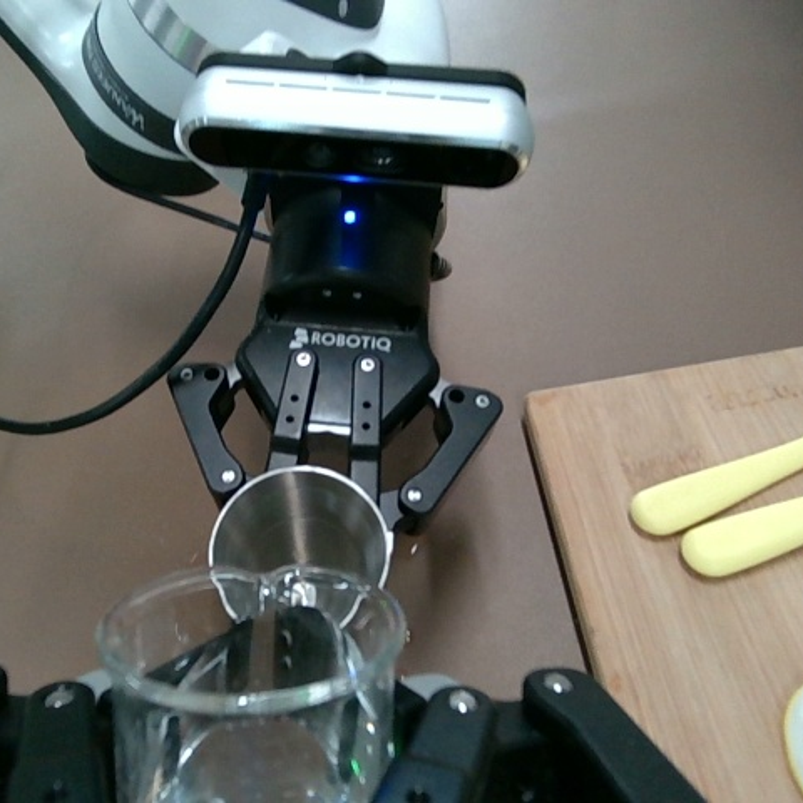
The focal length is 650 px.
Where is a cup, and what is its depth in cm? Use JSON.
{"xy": [258, 701], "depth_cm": 10.3}
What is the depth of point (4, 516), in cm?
40.4
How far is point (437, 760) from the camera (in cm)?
9.2
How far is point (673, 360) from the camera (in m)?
0.354
